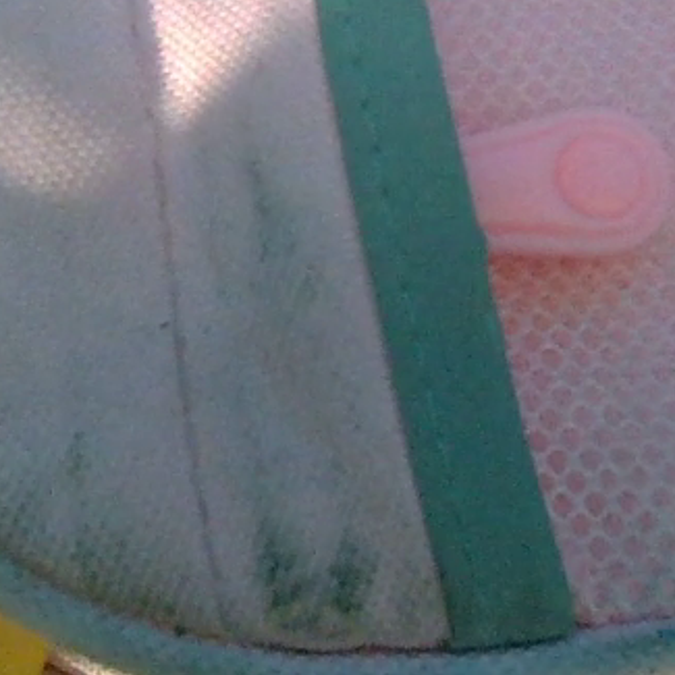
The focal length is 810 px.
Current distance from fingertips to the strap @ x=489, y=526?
19 millimeters.
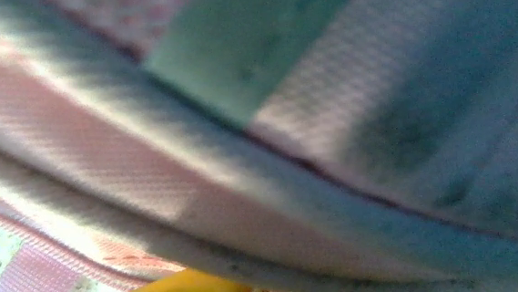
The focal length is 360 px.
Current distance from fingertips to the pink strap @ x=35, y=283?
96 millimeters.
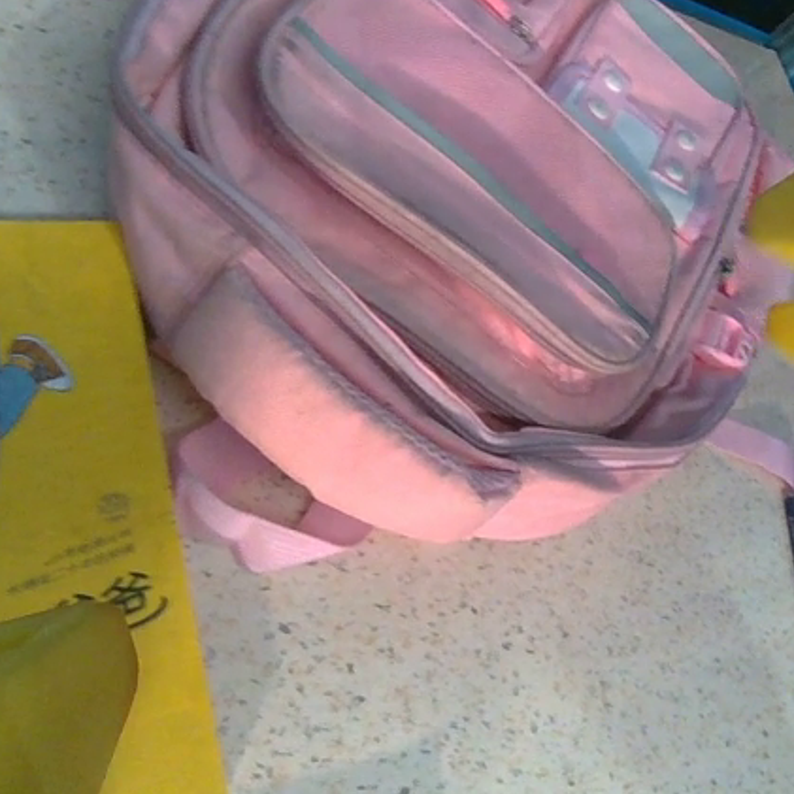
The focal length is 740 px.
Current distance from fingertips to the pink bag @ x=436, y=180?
252 millimeters.
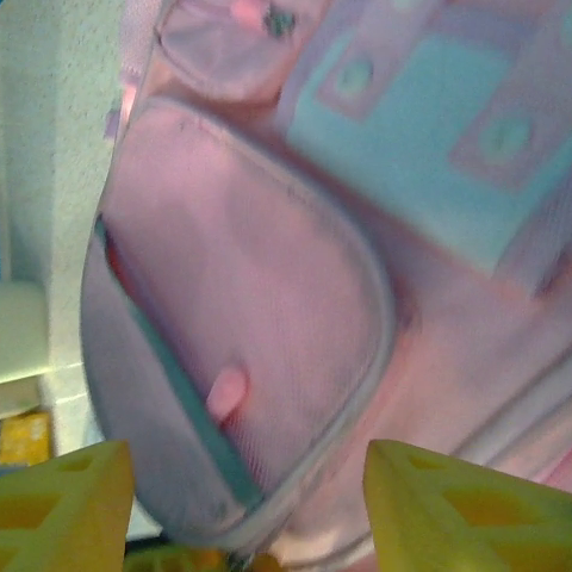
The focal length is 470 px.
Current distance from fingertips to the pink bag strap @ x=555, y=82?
131 millimeters.
